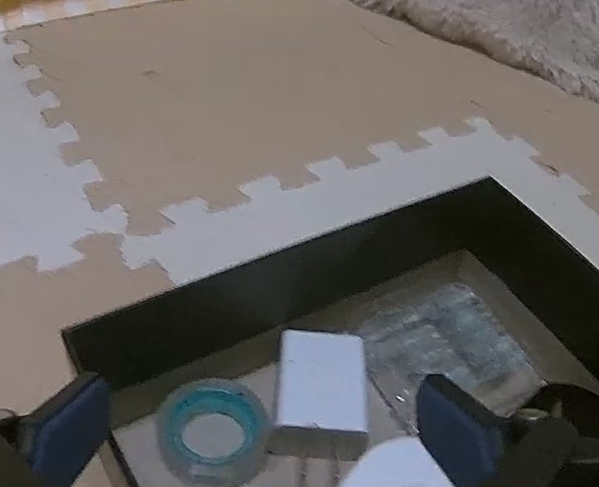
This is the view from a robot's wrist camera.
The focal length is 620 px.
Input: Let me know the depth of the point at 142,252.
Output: 12.2 inches.
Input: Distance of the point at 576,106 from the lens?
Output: 19.7 inches.
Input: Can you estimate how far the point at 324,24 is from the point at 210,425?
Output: 16.3 inches.
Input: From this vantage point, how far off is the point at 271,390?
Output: 10.0 inches.
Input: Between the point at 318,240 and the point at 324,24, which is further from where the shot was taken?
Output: The point at 324,24.
